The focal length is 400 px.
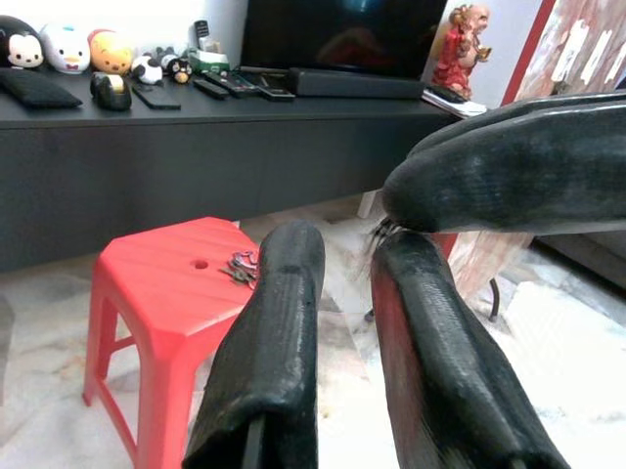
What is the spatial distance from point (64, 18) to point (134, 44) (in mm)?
184

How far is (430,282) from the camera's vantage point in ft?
0.257

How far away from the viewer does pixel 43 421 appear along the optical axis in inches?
32.94

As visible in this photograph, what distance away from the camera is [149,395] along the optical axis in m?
0.620

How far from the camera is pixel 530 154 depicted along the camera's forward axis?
0.278 feet

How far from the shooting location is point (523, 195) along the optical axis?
0.285ft

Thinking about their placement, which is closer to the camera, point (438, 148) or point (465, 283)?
point (438, 148)

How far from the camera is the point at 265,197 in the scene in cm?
127.1

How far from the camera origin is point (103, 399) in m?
0.807

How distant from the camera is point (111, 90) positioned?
33.72 inches

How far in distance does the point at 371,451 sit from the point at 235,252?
1.970ft

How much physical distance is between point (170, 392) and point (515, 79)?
2.487 ft

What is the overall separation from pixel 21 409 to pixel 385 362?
1.058 meters

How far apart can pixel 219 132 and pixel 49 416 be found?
0.749 m

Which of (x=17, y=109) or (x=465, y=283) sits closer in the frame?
(x=17, y=109)

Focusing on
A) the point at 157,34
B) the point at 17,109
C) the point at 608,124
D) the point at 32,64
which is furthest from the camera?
the point at 157,34

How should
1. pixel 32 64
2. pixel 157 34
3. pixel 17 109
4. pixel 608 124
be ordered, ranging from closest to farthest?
1. pixel 608 124
2. pixel 17 109
3. pixel 32 64
4. pixel 157 34

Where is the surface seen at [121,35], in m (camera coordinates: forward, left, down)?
(1.068, 0.523, -0.531)

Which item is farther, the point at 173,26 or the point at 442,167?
the point at 173,26

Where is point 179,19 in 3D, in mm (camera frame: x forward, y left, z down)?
(1212, 417, -653)

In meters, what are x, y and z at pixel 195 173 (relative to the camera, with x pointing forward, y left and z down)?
(1.042, 0.316, -0.155)

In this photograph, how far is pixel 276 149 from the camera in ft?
3.909

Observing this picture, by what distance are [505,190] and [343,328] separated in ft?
4.025
